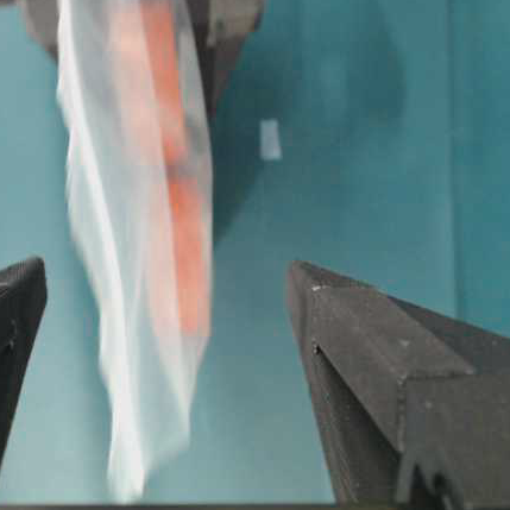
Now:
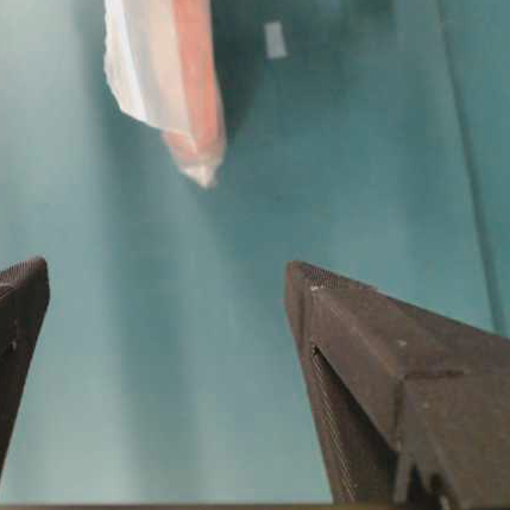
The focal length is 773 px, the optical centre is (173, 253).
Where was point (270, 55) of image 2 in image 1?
[263, 153]
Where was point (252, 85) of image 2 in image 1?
[242, 186]
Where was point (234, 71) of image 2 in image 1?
[224, 170]
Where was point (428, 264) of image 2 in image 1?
hidden
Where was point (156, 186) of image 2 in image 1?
hidden
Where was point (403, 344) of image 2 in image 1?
on the gripper
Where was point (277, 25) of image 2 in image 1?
[274, 123]
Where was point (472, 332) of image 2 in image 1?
on the gripper
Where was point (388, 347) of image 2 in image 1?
on the gripper
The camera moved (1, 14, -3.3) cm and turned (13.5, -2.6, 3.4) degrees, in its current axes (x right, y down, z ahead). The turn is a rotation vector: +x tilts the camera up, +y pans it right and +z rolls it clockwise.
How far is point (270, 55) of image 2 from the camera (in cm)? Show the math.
Same point in image 1: (263, 153)
Lens distortion: small
Without the rotation = (263, 153) rotated by (-13.5, 2.6, -3.4) degrees = (298, 330)
Disparity in y = 330 − 55 = 275 px
Pixels from centre = 330 − 253 = 77 px
Depth = (focal length × move down − pixels from centre × move ahead) ÷ disparity = (773 × 14 − 77 × (-3.3)) ÷ 275 = (10822 − (-254.1)) ÷ 275 = 11076.1 ÷ 275 = 40.3 cm
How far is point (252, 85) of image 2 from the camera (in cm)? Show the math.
Same point in image 1: (242, 186)
Lens distortion: small
Without the rotation = (242, 186) rotated by (-13.5, 2.6, -3.4) degrees = (280, 364)
Disparity in y = 364 − 85 = 279 px
Pixels from centre = 364 − 253 = 111 px
Depth = (focal length × move down − pixels from centre × move ahead) ÷ disparity = (773 × 14 − 111 × (-3.3)) ÷ 279 = (10822 − (-366.3)) ÷ 279 = 11188.3 ÷ 279 = 40.1 cm
